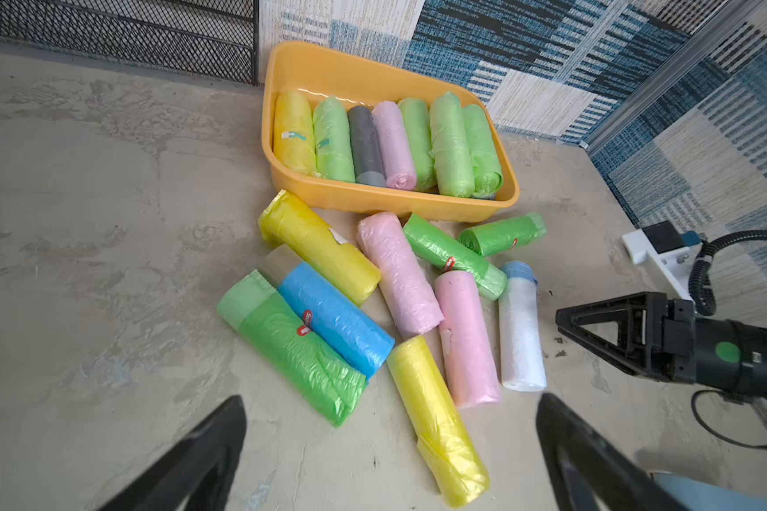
- If the photo were rotated 180 degrees, would the bright green roll located at (x=334, y=159) be to the right or left of the pink roll located at (x=467, y=354)?
= right
- Is pulling the pink roll located at (x=467, y=354) to the left in the photo a way to move it away from the bright green roll located at (x=334, y=159)?
= no
